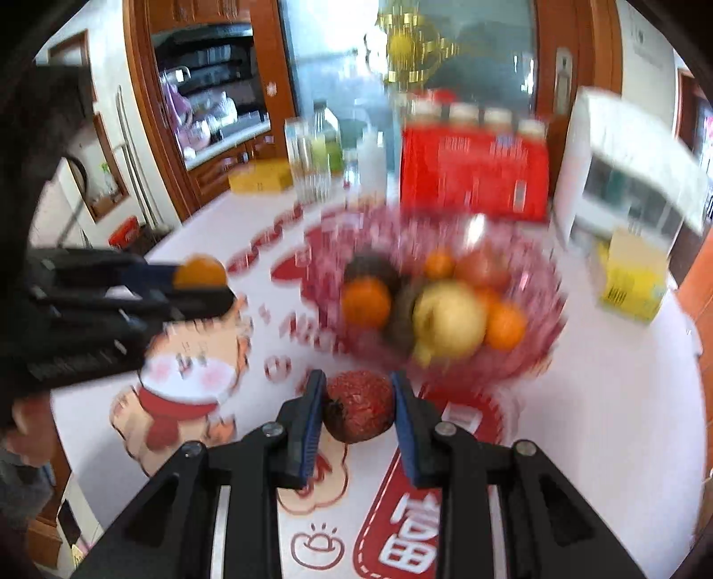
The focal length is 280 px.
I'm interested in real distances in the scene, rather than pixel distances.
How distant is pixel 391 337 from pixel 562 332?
0.23 m

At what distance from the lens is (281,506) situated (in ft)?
0.60

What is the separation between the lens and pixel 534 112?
1.201 feet

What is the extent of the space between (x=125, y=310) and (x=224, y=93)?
195.1 centimetres

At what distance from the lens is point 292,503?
187 millimetres

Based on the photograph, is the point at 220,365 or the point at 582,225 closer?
the point at 220,365

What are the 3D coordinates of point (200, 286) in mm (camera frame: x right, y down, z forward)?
(-79, -10, 120)

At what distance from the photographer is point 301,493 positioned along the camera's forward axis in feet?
0.63

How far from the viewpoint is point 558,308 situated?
21.6 centimetres

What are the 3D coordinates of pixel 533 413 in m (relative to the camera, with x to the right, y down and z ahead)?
(0.176, 0.107, 0.216)

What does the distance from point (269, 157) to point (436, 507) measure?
76.91 inches

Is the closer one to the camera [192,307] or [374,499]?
[192,307]

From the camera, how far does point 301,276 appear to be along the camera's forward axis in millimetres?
377

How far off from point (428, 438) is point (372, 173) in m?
0.55

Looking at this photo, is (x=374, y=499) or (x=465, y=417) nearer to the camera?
(x=374, y=499)

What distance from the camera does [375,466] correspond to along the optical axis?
20.8 cm

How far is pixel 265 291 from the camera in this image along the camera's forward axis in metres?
0.36

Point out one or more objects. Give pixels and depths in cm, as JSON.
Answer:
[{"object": "rough red fruit", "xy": [359, 406], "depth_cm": 10.2}, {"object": "pink fruit bowl", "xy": [534, 285], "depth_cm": 26.3}]
